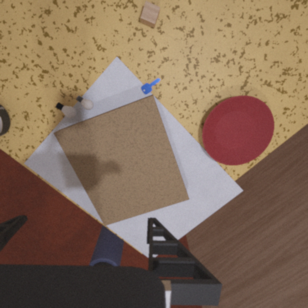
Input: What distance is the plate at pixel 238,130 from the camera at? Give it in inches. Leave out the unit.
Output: 17.9
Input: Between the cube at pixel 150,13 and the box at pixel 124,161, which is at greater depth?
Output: box
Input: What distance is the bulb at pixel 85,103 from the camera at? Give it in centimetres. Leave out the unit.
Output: 41.3
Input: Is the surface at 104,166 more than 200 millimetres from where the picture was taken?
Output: yes
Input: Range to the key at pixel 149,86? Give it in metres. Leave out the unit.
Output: 0.420
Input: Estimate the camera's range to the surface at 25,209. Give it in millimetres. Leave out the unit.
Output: 1272
